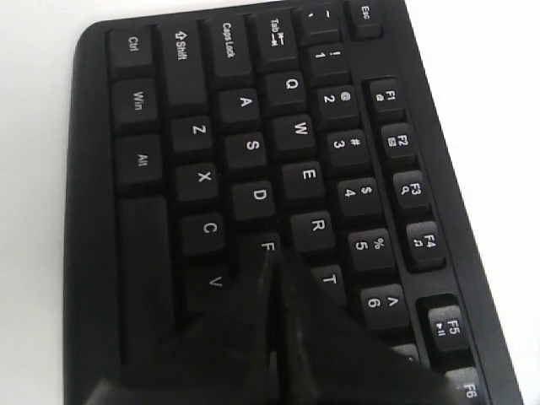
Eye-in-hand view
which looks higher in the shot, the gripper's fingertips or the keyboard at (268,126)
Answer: The keyboard at (268,126)
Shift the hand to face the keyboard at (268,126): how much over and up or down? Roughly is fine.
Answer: Left: 0 cm; up: 4 cm
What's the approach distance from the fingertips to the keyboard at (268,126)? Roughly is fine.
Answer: 6 cm
